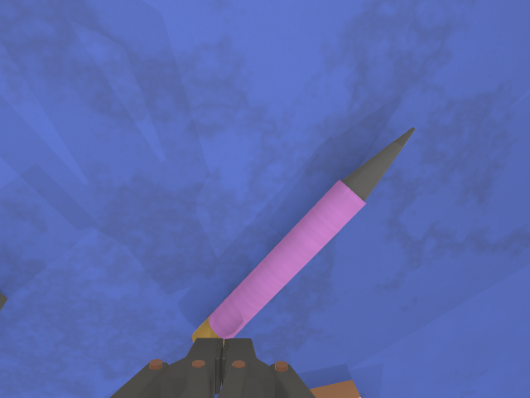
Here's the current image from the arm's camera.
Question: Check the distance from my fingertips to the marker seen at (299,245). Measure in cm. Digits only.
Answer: 5.8

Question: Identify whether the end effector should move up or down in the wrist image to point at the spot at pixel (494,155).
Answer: up

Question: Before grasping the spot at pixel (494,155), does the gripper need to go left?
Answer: No

